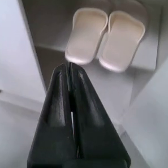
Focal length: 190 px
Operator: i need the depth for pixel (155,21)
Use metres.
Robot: Approximately 0.528 m
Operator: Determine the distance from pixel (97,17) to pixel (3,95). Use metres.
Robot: Approximately 0.582 m
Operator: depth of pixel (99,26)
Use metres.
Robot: Approximately 0.523 m
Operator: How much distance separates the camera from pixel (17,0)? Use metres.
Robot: Approximately 0.264 m
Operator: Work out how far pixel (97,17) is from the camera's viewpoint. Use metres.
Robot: Approximately 0.526 m
